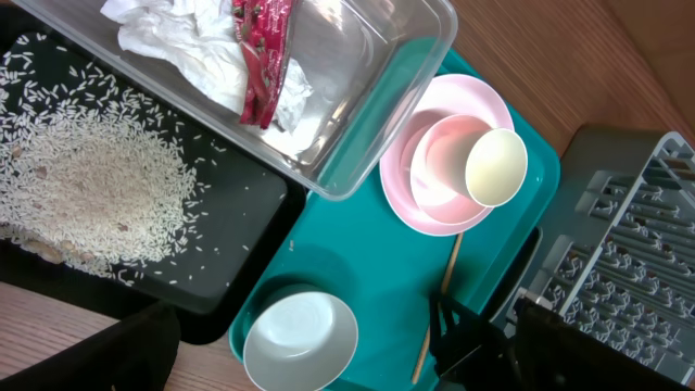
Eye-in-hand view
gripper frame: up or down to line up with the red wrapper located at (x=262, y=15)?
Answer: up
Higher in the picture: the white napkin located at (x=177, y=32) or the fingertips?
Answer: the white napkin located at (x=177, y=32)
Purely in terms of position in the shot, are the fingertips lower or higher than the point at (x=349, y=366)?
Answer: higher
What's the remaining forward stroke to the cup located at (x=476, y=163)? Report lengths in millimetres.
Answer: 245 mm
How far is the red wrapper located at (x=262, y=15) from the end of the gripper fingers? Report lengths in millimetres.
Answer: 267 mm
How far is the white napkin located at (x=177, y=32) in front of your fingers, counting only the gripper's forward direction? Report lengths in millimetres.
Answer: 234 mm
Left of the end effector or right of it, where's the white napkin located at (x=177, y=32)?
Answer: left
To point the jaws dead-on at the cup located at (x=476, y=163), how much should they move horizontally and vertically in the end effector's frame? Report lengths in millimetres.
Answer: 121 mm to the right; 47 mm down
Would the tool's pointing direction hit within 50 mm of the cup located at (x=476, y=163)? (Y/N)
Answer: N
